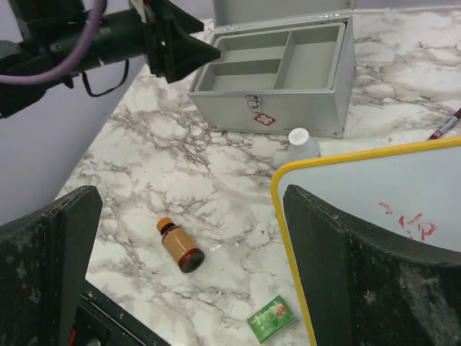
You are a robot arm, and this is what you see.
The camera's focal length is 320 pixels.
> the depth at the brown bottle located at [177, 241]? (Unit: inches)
20.2 inches
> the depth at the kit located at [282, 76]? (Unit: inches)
20.9 inches
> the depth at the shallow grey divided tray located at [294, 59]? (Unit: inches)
21.8 inches
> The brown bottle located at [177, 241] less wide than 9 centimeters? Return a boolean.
true
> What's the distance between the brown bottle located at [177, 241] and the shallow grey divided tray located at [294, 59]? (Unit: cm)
36.6 centimeters
